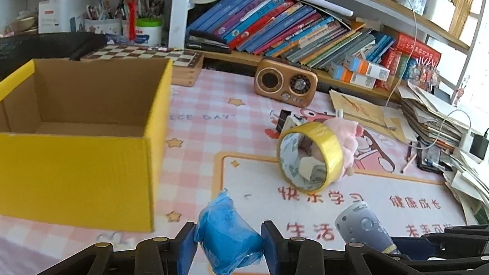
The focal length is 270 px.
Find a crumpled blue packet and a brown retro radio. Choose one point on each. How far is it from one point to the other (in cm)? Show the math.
Crumpled blue packet: at (227, 238), depth: about 12.8 cm
Brown retro radio: at (286, 83), depth: about 54.6 cm
Difference across the image: about 24.0 cm
Depth difference = 54.6 - 12.8 = 41.8 cm
Distance = sqrt(difference across the image^2 + depth difference^2) = sqrt(24.0^2 + 41.8^2) = 48.2 cm
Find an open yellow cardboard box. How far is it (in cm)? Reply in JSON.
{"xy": [63, 142], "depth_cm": 17.7}
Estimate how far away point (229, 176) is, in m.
0.352
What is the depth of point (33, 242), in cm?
21.2
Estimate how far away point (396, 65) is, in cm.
69.7
